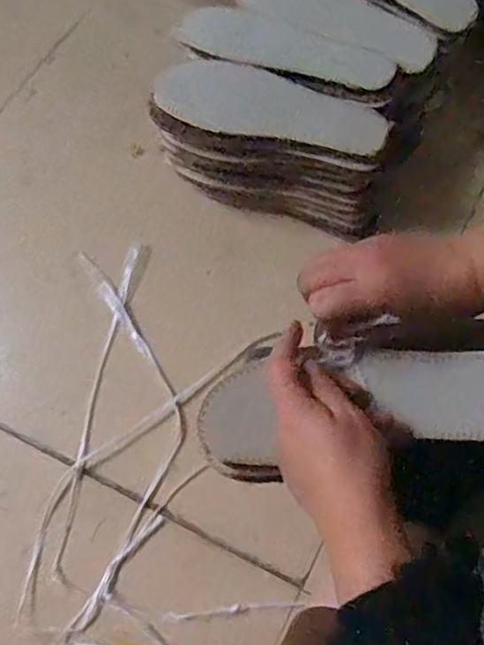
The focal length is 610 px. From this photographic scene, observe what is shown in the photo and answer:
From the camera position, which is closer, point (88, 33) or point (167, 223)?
point (167, 223)

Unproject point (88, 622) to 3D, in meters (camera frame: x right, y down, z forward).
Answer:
(-0.139, 0.283, 0.600)

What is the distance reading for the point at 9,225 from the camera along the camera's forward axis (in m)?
0.789

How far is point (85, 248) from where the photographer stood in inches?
29.72

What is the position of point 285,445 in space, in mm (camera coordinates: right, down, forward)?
(31, 79, 391)

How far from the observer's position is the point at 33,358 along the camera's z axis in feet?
2.330

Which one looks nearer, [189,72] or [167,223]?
[189,72]

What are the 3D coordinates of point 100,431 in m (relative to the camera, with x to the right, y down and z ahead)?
(-0.143, 0.114, 0.667)

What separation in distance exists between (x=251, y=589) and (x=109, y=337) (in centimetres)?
30.6

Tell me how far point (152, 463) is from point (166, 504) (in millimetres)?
44

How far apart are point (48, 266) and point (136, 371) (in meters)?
0.175

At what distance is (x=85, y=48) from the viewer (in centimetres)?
87.8

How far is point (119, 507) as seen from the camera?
63.7cm

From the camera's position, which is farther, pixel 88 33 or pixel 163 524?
pixel 88 33

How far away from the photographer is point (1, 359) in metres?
0.712

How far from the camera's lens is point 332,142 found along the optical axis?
0.629 meters

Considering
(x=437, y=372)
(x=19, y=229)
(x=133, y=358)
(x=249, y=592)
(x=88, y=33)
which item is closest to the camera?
(x=437, y=372)

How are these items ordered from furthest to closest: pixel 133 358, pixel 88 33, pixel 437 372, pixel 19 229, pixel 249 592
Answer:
pixel 88 33, pixel 19 229, pixel 133 358, pixel 249 592, pixel 437 372

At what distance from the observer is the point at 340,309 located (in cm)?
39.1

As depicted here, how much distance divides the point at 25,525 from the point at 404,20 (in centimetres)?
68.4

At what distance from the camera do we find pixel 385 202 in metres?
0.672

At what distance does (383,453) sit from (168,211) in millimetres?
470

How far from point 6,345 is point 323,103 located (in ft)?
1.437
